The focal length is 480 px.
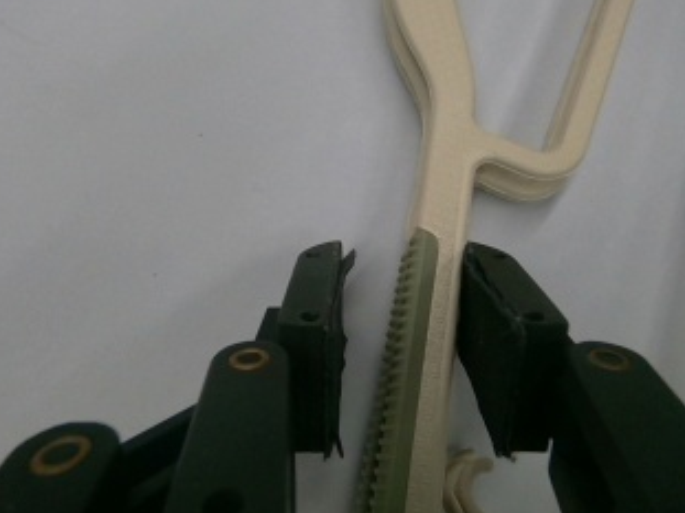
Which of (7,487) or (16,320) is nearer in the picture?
(7,487)

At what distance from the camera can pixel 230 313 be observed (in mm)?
111

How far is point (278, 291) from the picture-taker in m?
0.113

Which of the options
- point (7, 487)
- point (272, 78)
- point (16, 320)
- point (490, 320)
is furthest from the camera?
point (272, 78)

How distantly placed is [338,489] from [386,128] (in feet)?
0.290

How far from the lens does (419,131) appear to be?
12.7cm

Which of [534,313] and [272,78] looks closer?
[534,313]

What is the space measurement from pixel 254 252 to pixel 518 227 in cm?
6.6

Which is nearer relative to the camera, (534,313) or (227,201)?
(534,313)

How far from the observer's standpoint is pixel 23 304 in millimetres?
111

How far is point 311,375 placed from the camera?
0.239 ft

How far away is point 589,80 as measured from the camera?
0.133 meters

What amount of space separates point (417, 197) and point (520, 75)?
0.056 m

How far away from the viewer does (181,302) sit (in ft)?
0.368

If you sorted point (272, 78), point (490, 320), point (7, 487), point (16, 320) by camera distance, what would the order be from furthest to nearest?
point (272, 78) > point (16, 320) > point (490, 320) > point (7, 487)

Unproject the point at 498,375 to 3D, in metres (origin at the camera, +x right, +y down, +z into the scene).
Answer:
(0.025, 0.019, 0.075)

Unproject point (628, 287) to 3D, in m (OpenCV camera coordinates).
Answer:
(0.070, 0.008, 0.115)

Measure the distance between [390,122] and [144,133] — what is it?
65mm

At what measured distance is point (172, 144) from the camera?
0.125m

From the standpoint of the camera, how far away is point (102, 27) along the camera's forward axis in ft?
0.448

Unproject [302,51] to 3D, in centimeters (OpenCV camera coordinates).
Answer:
(-1.1, -5.8, 13.5)

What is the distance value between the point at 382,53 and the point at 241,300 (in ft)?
0.260

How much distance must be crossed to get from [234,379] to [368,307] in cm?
5.0
